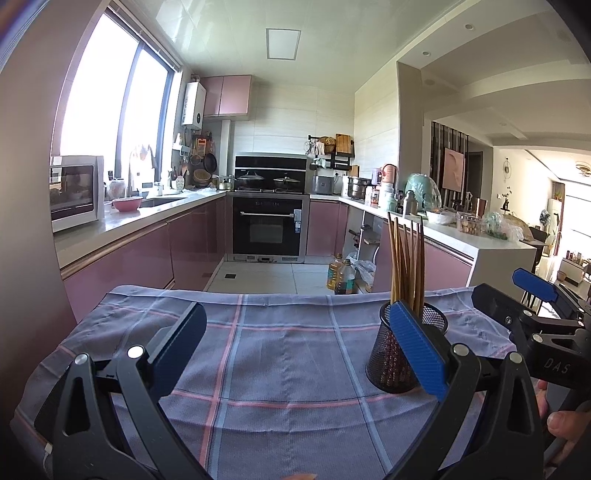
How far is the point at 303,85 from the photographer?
258.8cm

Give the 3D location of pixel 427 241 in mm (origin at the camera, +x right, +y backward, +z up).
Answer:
(608, -940, -13)

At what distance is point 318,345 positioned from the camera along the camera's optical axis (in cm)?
31.7

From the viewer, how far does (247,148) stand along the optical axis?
9.013 ft

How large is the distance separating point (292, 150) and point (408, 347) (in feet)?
9.762

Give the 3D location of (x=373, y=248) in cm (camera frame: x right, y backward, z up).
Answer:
(60.9, -176.7, -7.9)

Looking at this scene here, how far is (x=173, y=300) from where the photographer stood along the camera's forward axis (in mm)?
370

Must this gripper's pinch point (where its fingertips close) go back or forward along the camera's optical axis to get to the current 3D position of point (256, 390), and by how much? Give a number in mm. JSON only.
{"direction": "forward", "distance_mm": 93}

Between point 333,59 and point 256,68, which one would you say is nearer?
point 333,59

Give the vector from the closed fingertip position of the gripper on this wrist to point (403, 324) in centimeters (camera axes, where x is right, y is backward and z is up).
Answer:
(5.1, 3.4, -0.7)

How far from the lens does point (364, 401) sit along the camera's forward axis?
0.693ft

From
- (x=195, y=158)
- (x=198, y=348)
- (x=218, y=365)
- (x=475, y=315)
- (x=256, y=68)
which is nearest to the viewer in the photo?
(x=218, y=365)

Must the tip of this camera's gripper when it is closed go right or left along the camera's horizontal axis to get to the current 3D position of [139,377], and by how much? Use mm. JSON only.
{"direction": "left", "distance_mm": 51}

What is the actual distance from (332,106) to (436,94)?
4.860 ft

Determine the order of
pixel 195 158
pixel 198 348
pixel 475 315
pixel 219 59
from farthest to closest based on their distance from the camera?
pixel 195 158 > pixel 219 59 > pixel 475 315 > pixel 198 348

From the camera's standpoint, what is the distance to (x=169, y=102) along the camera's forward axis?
5.908 feet

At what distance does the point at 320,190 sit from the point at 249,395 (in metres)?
2.480

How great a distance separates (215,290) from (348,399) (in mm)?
1834

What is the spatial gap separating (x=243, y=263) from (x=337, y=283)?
110.5 cm

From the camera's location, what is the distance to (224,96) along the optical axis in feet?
7.476

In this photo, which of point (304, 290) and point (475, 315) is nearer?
point (475, 315)

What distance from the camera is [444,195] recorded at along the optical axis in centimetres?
320.0

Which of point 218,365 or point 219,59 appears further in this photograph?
point 219,59

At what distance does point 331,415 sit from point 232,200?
7.745 feet

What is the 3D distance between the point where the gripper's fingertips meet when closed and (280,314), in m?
0.274

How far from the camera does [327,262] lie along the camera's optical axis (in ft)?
8.661

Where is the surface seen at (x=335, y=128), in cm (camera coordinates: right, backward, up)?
(51.5, -278.7, 148.4)
